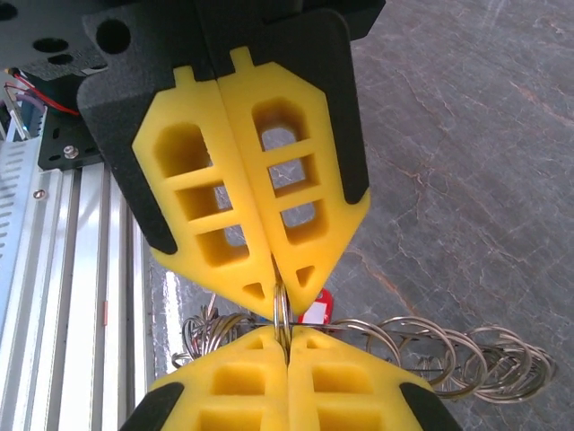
Question: how far r the fingers from the aluminium rail seen at 54,269
(in meters)
Answer: 0.278

